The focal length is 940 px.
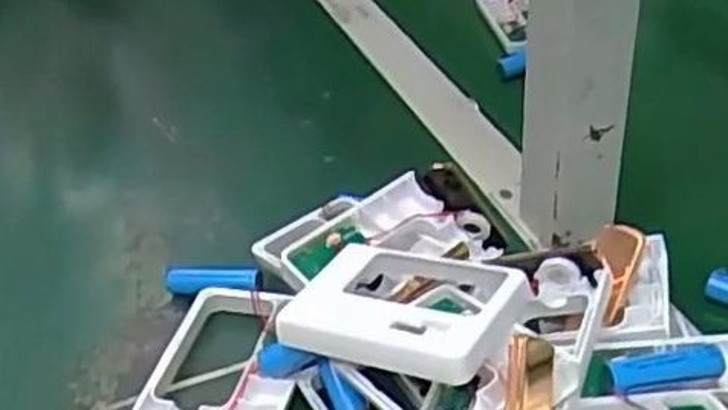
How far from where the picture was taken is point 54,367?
1.519ft

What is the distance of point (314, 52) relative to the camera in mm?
729

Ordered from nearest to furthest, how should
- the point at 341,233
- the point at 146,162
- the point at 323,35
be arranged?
1. the point at 341,233
2. the point at 146,162
3. the point at 323,35

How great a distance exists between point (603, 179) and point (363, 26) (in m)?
0.307

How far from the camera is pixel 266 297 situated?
1.549 ft

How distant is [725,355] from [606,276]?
6.0 cm

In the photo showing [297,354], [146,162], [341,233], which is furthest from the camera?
[146,162]

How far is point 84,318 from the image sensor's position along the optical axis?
1.615 feet

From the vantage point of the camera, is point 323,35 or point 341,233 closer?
point 341,233

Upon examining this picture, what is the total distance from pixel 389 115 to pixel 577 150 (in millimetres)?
194

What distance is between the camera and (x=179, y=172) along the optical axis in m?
0.614

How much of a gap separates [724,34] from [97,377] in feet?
1.937

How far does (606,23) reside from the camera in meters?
0.432

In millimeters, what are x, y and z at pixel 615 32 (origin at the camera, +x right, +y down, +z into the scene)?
(116, -79, 432)

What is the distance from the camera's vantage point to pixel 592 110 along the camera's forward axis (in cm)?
45.7

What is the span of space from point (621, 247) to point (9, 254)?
0.351 meters

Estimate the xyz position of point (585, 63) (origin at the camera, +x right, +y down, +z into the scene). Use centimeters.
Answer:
(10.5, -6.7, 44.5)

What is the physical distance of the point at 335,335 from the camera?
0.386 metres

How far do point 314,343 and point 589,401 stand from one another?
0.115 meters

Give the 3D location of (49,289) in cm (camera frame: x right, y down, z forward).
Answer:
(-17.4, 4.7, 51.9)

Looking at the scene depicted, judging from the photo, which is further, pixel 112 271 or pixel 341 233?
pixel 112 271

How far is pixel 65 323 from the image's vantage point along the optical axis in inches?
19.38

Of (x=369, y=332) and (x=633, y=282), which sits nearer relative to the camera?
(x=369, y=332)
